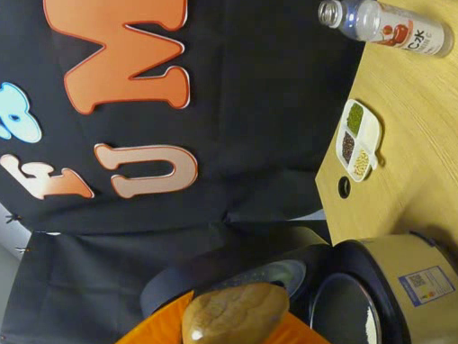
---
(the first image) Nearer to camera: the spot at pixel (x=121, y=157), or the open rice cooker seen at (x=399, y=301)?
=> the open rice cooker seen at (x=399, y=301)
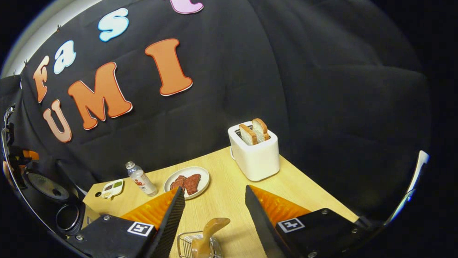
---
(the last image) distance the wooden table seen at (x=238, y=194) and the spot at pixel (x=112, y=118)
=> about 0.717 m
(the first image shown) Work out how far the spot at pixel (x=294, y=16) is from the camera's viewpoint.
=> about 0.506 m
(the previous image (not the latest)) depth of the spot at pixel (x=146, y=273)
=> about 1.019 m
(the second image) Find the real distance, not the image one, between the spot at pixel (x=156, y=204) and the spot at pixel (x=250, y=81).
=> about 0.729 m
